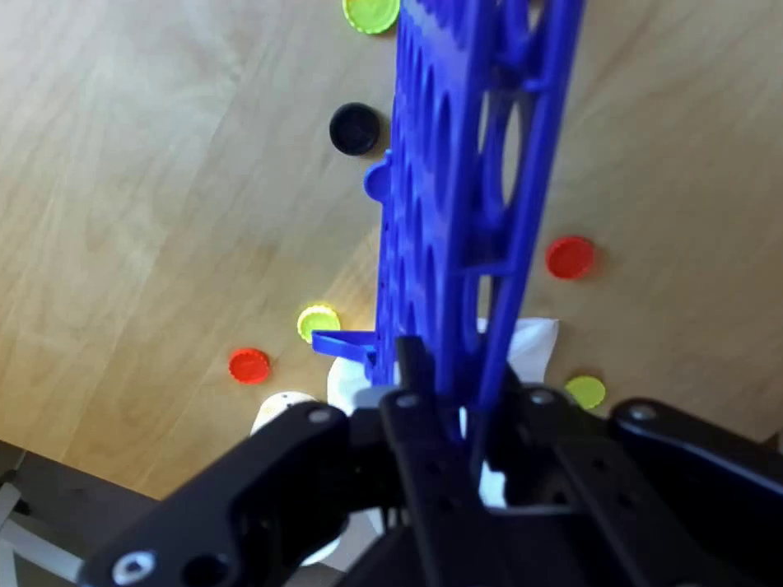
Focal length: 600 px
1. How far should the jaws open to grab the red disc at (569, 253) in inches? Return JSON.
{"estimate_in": 1.3}
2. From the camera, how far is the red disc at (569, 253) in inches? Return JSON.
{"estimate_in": 16.2}
